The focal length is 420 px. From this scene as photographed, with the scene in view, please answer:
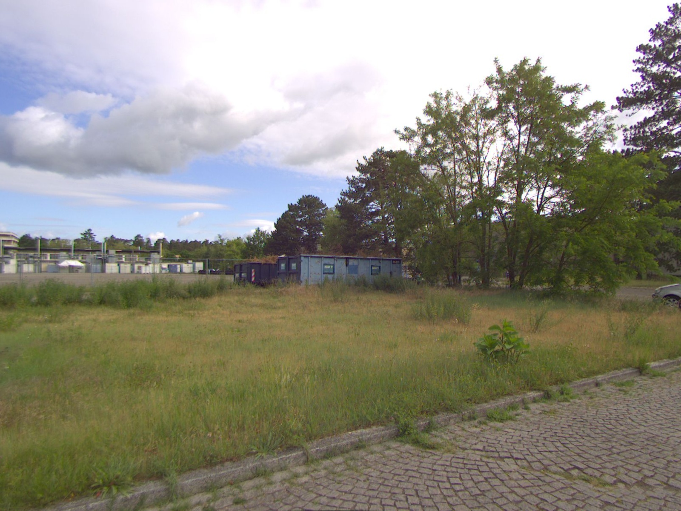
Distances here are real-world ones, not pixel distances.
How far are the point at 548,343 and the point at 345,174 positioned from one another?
2165 inches

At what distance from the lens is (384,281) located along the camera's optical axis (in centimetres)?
1986

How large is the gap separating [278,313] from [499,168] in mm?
10154

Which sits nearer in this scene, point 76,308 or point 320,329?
point 320,329

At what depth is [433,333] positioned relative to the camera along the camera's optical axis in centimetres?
860

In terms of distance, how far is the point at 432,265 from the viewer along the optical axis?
22.0m

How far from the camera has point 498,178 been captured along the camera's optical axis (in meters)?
16.6

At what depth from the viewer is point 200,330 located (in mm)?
9115

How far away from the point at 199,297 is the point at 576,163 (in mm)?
15352

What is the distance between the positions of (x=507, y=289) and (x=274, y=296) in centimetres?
907

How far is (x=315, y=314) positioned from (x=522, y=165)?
401 inches

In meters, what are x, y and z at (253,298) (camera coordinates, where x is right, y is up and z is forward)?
(-3.17, -1.50, 15.11)

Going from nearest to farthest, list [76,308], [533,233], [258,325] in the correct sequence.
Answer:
1. [258,325]
2. [76,308]
3. [533,233]

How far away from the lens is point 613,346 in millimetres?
7053

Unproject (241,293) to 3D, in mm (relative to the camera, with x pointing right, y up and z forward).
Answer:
(-3772, -1397, 15949)

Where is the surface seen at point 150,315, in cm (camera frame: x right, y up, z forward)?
(-519, -159, 1139)

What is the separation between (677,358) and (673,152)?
29.1 metres

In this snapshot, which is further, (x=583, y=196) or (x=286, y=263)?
(x=286, y=263)

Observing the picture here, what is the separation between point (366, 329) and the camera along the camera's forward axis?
31.4 feet

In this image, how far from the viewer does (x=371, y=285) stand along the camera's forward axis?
66.6ft

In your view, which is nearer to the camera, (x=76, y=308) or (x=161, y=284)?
(x=76, y=308)

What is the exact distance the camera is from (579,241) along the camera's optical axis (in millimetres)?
14723

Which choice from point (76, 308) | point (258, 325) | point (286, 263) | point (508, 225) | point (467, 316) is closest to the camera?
point (258, 325)
